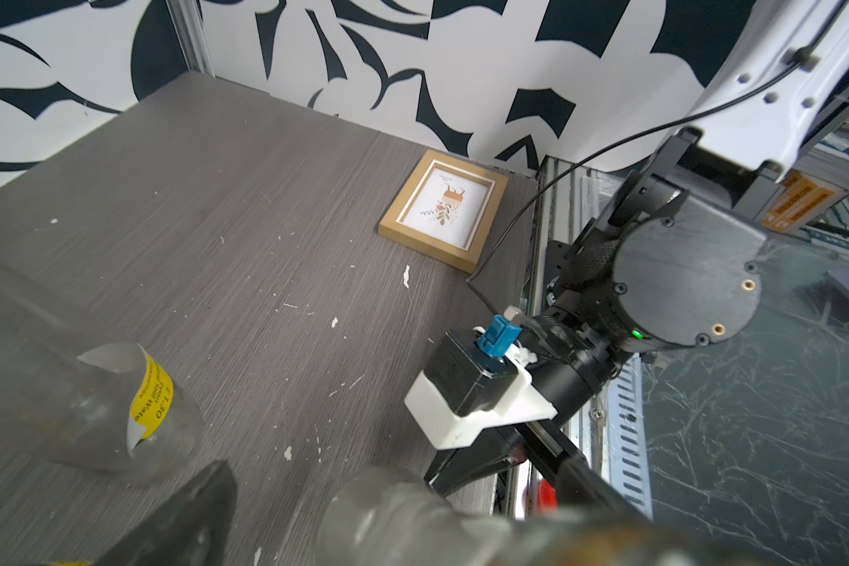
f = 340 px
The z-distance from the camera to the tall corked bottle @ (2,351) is 0.152 meters.
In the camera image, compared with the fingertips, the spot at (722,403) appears higher.
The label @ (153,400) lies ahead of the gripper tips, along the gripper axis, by 0.111 meters.
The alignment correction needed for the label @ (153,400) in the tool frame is 0.160 meters left and 0.077 meters down.
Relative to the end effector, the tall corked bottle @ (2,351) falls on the left.
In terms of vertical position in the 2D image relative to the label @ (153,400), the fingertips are further down.
